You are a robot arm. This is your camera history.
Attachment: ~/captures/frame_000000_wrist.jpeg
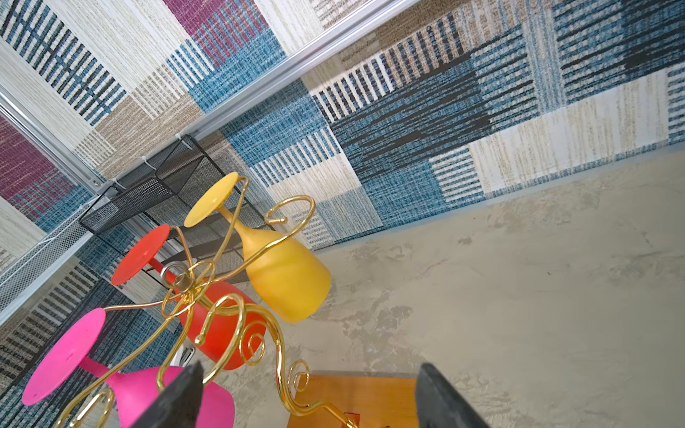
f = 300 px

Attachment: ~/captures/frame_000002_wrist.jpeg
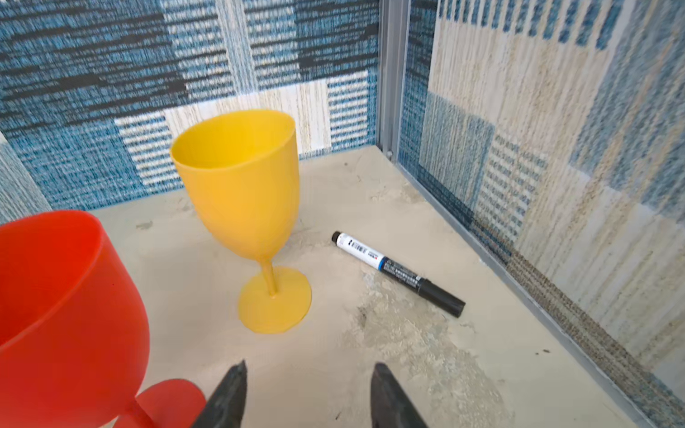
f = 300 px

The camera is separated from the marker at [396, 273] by 0.308m.
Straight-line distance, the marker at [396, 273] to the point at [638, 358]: 0.193m.
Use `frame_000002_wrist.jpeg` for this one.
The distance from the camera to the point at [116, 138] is 0.421m.
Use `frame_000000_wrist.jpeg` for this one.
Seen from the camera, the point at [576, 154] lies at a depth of 0.564m.
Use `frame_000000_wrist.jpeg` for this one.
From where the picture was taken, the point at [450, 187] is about 0.637m away.
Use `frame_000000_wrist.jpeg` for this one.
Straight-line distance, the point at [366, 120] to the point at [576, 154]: 0.356m.
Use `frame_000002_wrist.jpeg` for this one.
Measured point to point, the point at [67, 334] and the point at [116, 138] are 0.423m apart.
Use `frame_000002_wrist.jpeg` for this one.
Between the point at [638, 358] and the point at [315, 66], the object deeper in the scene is the point at [315, 66].
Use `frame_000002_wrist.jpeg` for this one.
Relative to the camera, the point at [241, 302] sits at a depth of 0.296m.
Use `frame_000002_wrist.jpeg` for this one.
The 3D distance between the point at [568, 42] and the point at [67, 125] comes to 0.579m.
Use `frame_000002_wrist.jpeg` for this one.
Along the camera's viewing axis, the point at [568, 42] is 0.261m out.
